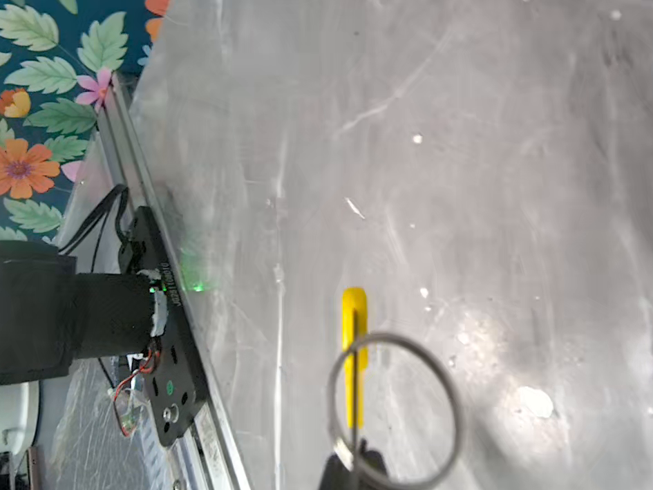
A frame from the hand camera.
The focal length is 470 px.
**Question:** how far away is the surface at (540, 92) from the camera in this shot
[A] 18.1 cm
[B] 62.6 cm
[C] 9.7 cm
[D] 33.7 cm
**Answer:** [A]

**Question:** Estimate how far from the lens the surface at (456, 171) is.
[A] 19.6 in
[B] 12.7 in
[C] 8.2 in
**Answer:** [C]

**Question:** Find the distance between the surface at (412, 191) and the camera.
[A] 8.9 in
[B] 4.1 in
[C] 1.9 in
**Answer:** [A]

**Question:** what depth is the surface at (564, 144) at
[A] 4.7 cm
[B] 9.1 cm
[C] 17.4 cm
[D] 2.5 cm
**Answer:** [C]

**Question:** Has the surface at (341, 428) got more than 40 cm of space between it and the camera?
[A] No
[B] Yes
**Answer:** [A]

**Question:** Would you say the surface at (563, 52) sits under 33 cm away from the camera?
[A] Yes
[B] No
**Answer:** [A]

